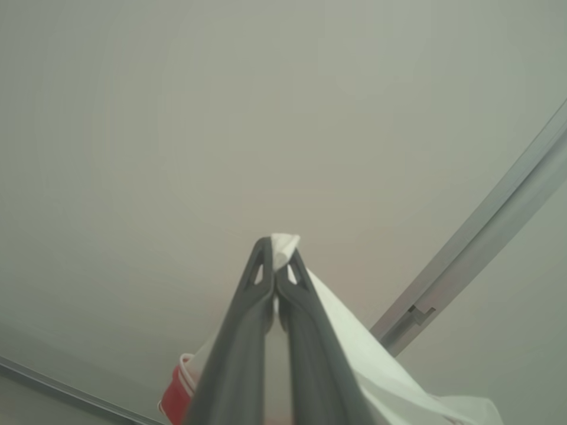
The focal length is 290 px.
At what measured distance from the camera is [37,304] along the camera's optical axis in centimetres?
38.8

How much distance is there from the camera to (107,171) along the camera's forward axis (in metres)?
0.34

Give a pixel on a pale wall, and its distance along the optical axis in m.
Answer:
(138, 118), 0.317 m

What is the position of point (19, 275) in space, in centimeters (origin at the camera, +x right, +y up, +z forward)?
(-35.2, -8.4, 37.3)

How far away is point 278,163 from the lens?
340 mm

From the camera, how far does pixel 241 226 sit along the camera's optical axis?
0.36m

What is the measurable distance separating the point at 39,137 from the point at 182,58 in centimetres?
18.9

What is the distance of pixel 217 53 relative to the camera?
0.30m

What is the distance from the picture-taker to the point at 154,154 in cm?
33.1

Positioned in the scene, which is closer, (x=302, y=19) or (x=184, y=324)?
(x=302, y=19)

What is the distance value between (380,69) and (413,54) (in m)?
0.04

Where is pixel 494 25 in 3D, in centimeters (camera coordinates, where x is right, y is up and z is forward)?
(22.7, 20.1, 30.1)

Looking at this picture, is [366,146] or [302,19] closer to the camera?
[302,19]

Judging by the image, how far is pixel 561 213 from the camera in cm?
38.0

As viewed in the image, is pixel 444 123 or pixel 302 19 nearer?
pixel 302 19

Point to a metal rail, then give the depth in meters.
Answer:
(522,183), 0.368 meters

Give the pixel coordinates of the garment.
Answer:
[357, 348]

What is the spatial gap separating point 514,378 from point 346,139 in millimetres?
483

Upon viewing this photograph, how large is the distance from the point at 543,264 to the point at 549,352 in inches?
6.41

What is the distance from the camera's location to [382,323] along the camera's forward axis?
42.4 centimetres
